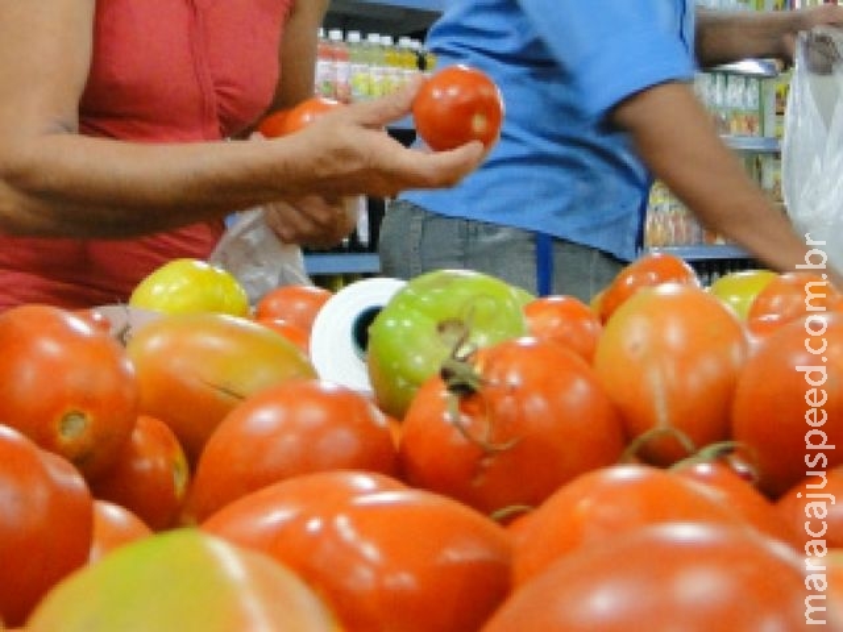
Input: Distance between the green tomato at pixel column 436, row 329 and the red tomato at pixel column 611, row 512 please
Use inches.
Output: Approximately 10.9 in
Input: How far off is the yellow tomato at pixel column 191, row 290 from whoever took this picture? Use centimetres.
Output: Approximately 107.2 cm
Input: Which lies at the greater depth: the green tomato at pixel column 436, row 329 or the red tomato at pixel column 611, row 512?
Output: The green tomato
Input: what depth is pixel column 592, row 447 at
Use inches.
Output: Approximately 27.6 in
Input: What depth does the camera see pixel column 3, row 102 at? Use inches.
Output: Approximately 44.7 in
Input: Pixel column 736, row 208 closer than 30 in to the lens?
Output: Nope
